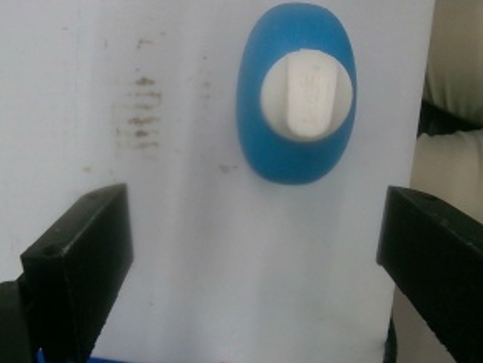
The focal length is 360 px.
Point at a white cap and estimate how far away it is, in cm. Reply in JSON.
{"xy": [307, 87], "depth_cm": 12.2}
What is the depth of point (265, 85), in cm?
13.3
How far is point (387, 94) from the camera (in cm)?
30.4
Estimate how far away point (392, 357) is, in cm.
31.8
